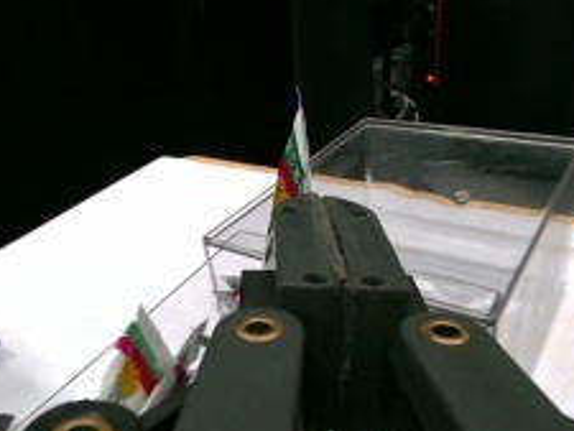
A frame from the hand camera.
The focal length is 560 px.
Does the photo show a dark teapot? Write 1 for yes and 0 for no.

0

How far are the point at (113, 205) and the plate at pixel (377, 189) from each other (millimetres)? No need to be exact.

No plate visible.

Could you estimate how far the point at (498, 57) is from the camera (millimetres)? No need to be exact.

1788 mm.

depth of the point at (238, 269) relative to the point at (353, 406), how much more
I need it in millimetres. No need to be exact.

206 mm.

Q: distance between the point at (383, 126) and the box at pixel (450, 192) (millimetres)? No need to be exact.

69 mm.

